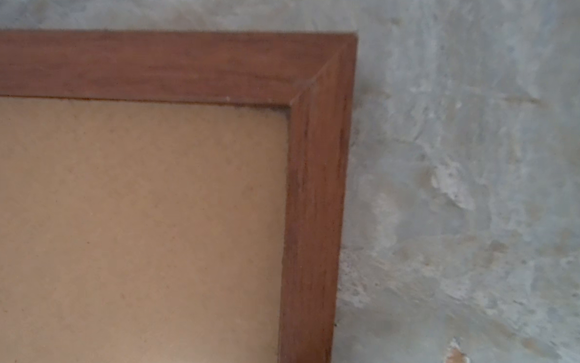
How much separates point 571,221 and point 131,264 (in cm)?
13.1

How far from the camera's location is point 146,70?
9.2 centimetres

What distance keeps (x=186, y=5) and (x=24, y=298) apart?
0.107 meters

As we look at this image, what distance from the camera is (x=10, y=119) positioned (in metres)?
0.106

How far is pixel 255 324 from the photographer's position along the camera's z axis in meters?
0.099

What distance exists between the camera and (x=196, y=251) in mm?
100

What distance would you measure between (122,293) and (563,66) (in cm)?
14.1

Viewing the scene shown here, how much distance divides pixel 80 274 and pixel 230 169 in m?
0.062

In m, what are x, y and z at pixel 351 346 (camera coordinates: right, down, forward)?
(0.020, 0.050, 0.100)

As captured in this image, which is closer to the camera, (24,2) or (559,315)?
(559,315)

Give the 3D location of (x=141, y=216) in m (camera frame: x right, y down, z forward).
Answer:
(-0.047, 0.011, 0.102)

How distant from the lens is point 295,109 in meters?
0.086

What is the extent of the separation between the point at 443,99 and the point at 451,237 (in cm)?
3.6

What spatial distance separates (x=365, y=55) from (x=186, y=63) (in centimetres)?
4.8

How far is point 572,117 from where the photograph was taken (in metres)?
0.090

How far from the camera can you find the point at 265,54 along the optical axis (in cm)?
8.7

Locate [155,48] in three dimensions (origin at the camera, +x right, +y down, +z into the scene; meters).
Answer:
(-0.035, -0.032, 0.092)

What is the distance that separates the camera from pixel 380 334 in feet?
0.323

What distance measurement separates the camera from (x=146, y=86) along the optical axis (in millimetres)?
93
